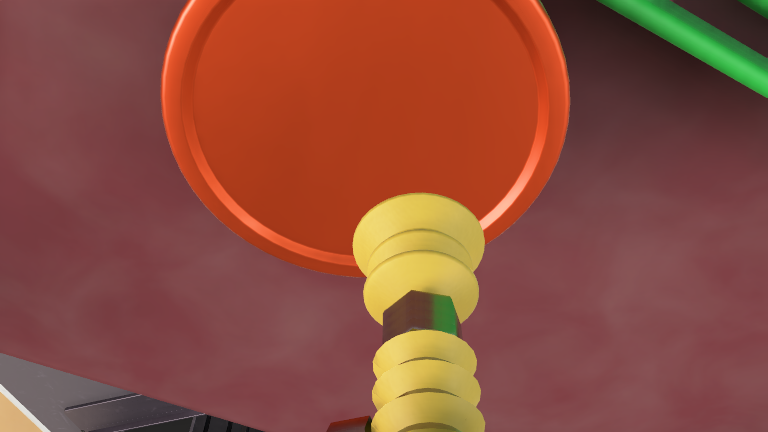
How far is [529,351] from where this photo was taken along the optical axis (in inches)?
11.38

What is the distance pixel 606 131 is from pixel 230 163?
5.08 inches

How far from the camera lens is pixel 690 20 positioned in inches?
6.93

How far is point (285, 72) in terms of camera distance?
0.146m

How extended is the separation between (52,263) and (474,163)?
18.6 cm

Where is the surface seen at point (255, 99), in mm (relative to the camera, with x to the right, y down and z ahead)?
(-29, -27, 150)

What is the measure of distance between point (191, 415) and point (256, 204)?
0.993 meters

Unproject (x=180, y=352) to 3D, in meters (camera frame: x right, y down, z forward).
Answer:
(-0.090, 0.061, 0.291)

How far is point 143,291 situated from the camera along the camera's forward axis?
269 millimetres

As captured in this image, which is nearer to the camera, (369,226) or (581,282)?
(369,226)

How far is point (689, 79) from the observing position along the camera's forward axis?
0.688 ft

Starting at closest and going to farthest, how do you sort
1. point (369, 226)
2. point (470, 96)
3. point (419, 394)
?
point (419, 394) → point (369, 226) → point (470, 96)

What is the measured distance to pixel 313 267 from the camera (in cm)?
17.9

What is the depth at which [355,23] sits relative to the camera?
0.456 feet

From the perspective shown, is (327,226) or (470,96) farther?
(327,226)

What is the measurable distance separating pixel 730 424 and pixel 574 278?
0.438 feet

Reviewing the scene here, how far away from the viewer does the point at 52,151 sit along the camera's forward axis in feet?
0.748

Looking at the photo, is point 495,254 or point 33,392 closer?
point 495,254

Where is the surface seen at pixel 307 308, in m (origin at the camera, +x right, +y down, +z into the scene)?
(-0.032, 0.039, 0.274)

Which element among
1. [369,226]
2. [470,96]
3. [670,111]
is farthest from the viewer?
[670,111]

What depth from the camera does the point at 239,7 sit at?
0.137 meters

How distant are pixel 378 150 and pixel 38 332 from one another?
20.6cm

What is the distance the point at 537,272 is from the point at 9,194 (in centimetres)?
20.1
